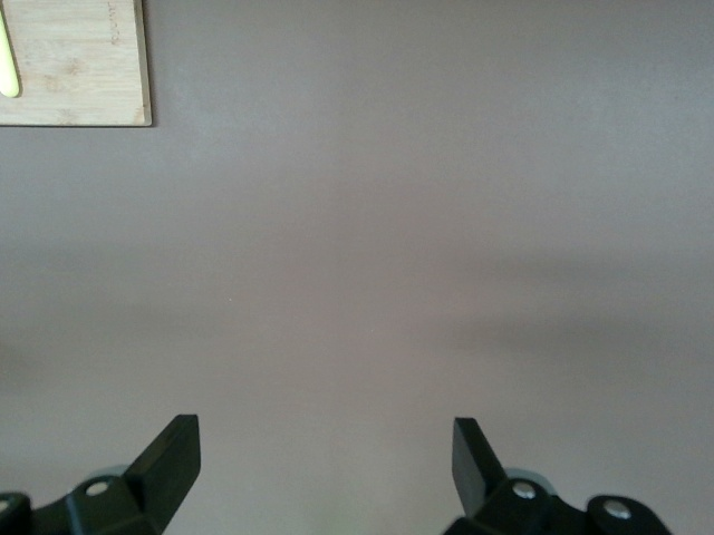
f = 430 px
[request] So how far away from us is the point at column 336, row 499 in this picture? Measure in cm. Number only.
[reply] 64.2
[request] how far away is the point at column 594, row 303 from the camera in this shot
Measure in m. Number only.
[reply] 0.551
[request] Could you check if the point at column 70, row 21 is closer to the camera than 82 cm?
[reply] yes
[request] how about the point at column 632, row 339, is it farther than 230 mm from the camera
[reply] yes
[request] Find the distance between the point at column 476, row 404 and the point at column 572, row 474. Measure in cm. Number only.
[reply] 17.8
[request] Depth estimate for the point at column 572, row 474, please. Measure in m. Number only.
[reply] 0.609
